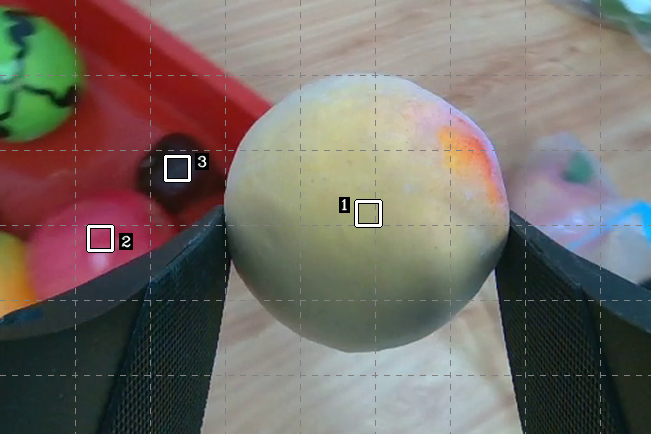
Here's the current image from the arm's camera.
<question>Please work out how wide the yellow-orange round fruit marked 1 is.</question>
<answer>Something like 6.8 cm.</answer>
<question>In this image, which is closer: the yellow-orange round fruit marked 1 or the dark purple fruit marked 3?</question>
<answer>The yellow-orange round fruit, I think.</answer>
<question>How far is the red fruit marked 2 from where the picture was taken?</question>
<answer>27.6 cm, roughly.</answer>
